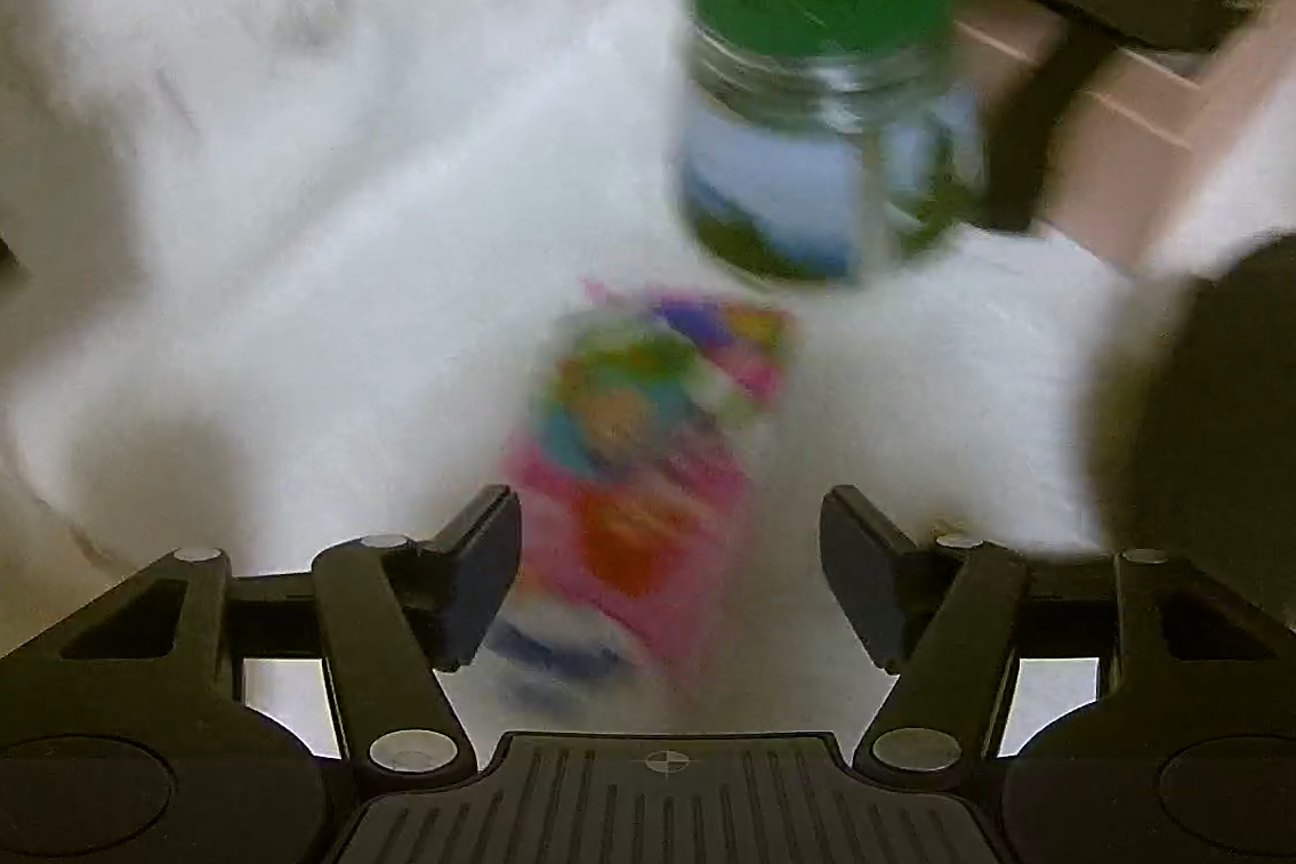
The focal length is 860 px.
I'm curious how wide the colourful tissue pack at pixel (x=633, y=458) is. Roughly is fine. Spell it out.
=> Six centimetres
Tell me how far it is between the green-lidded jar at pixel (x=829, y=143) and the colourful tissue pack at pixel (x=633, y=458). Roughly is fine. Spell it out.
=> Nine centimetres
